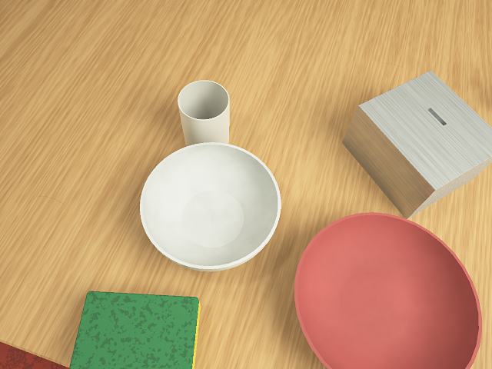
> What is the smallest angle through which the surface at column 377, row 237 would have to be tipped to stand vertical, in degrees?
47
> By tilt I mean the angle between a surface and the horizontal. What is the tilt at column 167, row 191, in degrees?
44
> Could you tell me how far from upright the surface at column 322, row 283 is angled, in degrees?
60
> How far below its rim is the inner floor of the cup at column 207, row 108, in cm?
6.6
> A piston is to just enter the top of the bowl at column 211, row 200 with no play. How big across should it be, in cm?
13.9
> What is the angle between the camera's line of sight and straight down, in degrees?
29
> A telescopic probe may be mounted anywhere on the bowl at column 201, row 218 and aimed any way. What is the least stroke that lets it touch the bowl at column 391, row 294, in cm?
3.5
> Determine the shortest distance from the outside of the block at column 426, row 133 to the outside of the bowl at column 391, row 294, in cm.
2.5
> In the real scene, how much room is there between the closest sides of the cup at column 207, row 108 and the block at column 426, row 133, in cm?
14.4
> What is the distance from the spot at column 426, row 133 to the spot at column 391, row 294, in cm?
17.6
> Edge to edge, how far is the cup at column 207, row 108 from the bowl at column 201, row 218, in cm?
1.1
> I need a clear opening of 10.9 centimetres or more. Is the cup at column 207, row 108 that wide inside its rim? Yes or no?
no
